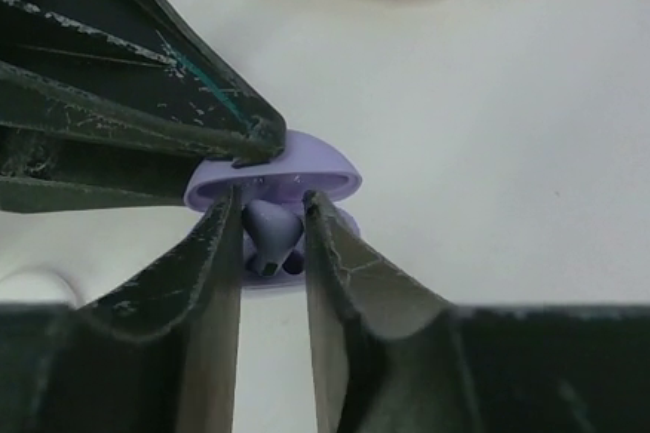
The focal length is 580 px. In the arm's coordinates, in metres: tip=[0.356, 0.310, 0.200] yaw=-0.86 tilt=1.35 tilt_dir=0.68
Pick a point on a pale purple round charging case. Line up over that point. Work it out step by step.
Pale purple round charging case: at (309, 163)
Spot straight below the gripper: (274, 200)
Gap right in the picture ≈ 0.008 m
Gap up in the picture ≈ 0.008 m
Picture right, in the arm's axes = (cos(yaw), sin(yaw)) = (cos(-0.86), sin(-0.86)) = (0.652, -0.758)
Picture up, in the arm's axes = (-sin(yaw), cos(yaw)) = (0.758, 0.652)
Move = gap right * picture right + gap up * picture up = 0.008 * (0.652, -0.758) + 0.008 * (0.758, 0.652) = (0.011, -0.001) m
Target = tip + move = (0.356, 0.310) + (0.011, -0.001) = (0.367, 0.309) m
Length of the move = sqrt(0.011^2 + (-0.001)^2) = 0.011 m
Lined up already (within 0.02 m)? 0.011 < 0.02, so yes
